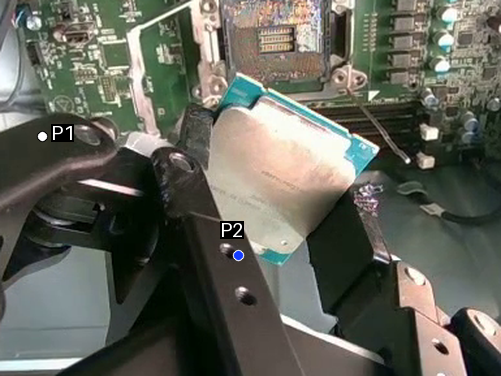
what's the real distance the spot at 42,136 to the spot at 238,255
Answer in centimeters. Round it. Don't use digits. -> four centimetres
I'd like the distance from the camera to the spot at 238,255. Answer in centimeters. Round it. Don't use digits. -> nine centimetres
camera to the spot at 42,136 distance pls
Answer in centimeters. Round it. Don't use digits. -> ten centimetres
